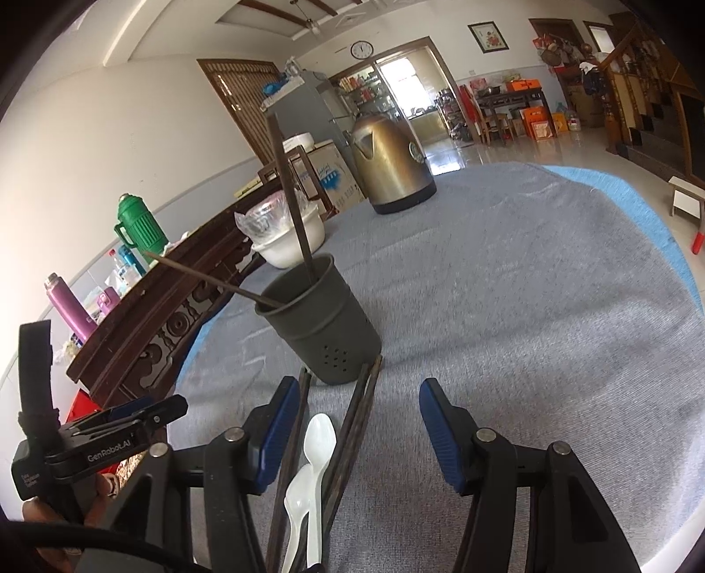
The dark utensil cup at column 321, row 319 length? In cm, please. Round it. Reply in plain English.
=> Tip to tip, the dark utensil cup at column 321, row 319 measures about 12 centimeters.
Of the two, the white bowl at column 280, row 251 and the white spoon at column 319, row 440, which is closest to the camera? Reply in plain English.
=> Of the white bowl at column 280, row 251 and the white spoon at column 319, row 440, nearest the camera position is the white spoon.
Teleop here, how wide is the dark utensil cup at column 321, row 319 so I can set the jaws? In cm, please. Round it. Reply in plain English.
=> The breadth of the dark utensil cup at column 321, row 319 is about 7 centimeters.
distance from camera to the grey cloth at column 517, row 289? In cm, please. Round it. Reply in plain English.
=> Relative to the camera, the grey cloth at column 517, row 289 sits at a depth of 23 centimeters.
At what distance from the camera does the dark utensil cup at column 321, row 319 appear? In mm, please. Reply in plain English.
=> The range from the camera to the dark utensil cup at column 321, row 319 is 209 millimeters.
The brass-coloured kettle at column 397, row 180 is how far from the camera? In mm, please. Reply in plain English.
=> The depth of the brass-coloured kettle at column 397, row 180 is 501 millimeters.
